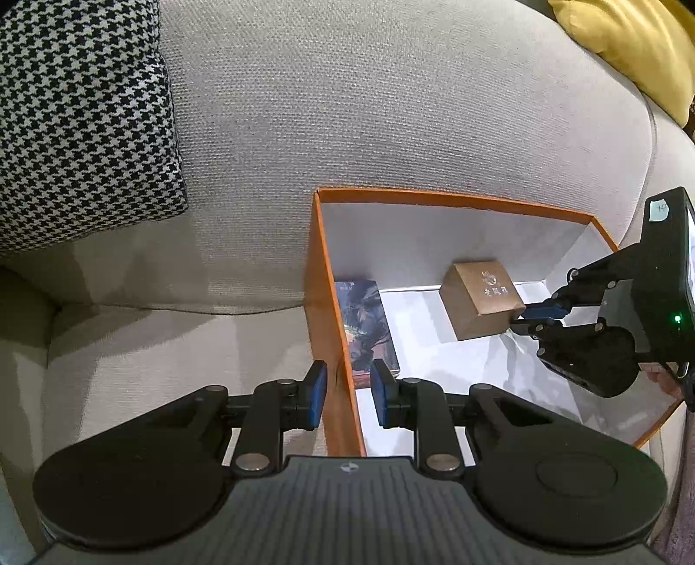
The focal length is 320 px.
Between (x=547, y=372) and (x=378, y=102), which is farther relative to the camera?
(x=547, y=372)

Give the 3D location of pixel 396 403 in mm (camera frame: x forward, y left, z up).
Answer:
(98, -15, -36)

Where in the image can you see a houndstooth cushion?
(77,117)

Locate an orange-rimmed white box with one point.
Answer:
[323,279]

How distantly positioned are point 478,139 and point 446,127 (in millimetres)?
26

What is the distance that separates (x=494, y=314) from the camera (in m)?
0.237

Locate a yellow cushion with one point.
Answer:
(628, 38)

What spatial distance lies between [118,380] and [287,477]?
22.3 cm

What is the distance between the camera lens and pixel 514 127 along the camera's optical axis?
188 mm

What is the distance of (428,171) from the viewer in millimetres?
196

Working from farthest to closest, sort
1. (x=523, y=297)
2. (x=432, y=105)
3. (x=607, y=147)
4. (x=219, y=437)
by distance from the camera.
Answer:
(x=523, y=297) > (x=607, y=147) > (x=432, y=105) > (x=219, y=437)

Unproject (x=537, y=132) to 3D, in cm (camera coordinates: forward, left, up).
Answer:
(19.2, -14.1, 11.6)

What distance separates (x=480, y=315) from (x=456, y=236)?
0.062 m

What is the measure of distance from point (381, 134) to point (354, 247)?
8.2cm

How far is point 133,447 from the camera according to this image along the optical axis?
2.18 inches

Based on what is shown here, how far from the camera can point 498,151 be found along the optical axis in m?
0.196

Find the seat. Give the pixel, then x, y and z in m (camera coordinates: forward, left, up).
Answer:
(151, 357), at (0.220, 0.155, -0.054)

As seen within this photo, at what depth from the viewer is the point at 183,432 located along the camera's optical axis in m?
0.065

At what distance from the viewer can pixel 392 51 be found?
0.146m

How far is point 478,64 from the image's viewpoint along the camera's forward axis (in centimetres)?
15.8

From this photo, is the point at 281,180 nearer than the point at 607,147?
Yes

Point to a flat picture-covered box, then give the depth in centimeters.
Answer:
(367, 330), 23.0 centimeters
